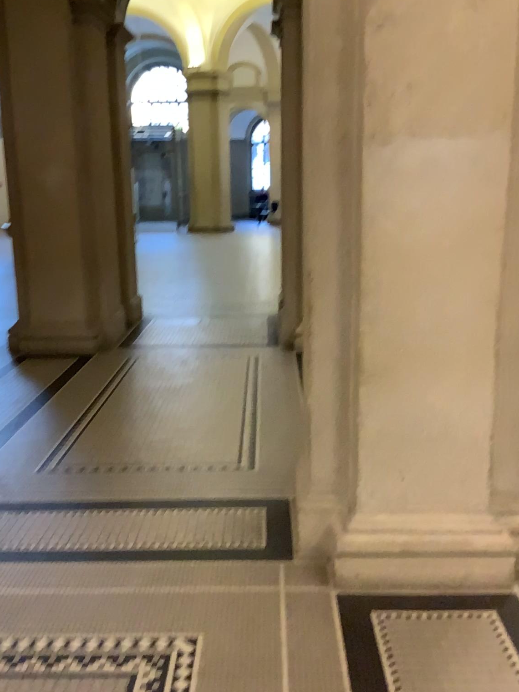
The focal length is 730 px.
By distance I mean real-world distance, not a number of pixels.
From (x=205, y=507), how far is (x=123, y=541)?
0.48 metres

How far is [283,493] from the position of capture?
149 inches

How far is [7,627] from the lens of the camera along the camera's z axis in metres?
2.69

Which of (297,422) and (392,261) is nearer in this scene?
(392,261)

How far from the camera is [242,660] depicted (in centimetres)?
248

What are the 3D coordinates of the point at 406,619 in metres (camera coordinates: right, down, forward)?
(0.54, 1.00, 2.69)

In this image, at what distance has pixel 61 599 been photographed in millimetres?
2850

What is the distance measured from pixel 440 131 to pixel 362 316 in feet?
2.41

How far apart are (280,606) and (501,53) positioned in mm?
2187

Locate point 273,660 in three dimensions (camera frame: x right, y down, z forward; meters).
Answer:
(0.05, 1.06, 2.47)

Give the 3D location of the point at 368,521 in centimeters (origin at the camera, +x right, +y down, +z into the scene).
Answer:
(44, 71, 295)

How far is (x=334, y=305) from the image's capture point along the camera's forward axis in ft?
9.33

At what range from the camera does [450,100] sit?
259 centimetres

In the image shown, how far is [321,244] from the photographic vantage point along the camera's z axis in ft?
9.18

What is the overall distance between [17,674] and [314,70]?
2.40 metres

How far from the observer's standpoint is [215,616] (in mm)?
2722

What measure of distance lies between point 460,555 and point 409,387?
0.71m

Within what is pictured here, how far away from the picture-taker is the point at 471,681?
2.36m

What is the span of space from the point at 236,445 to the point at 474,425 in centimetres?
184
